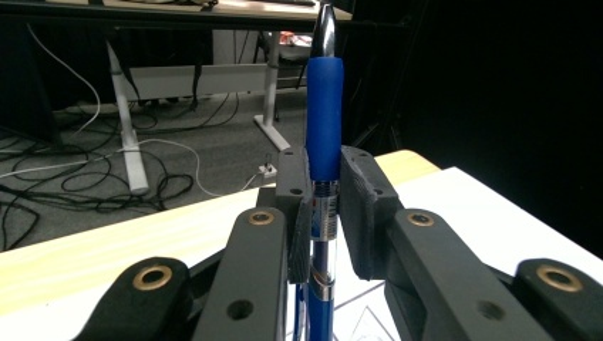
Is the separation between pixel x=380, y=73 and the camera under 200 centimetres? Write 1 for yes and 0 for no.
1

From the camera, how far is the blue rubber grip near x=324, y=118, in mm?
Estimated at 100 millimetres.

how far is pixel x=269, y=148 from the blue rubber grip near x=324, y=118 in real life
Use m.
approx 1.603 metres

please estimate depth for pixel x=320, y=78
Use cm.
9.9 centimetres from the camera.

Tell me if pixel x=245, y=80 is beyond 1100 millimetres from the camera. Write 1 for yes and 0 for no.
1

